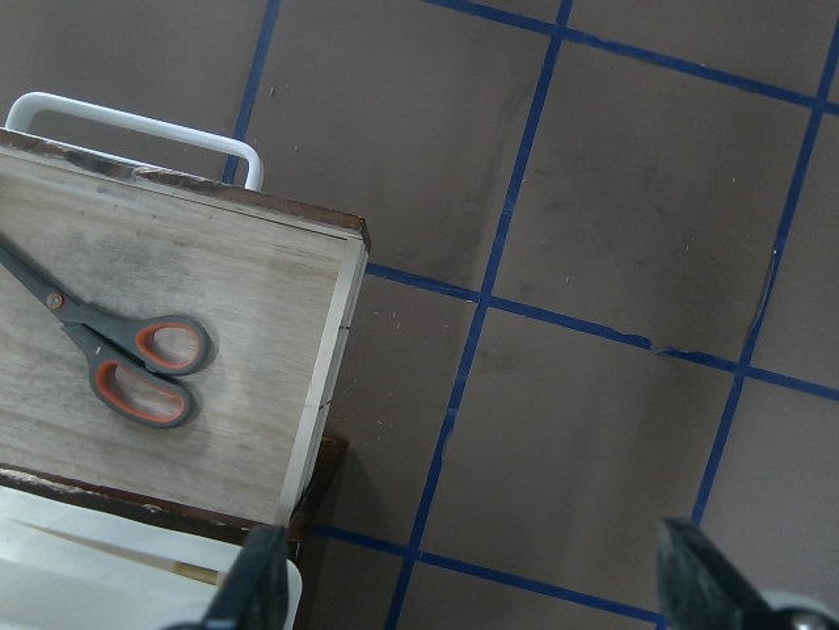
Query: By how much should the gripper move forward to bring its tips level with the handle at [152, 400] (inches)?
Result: Approx. 9.9 in.
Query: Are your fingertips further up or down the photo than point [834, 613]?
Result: The fingertips are further up in the photo.
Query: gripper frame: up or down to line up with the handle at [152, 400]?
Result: You'd move down.
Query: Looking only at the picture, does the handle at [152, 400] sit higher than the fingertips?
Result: Yes.
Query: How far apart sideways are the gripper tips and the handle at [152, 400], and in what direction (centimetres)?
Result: Looks like 19.8 cm to the left.
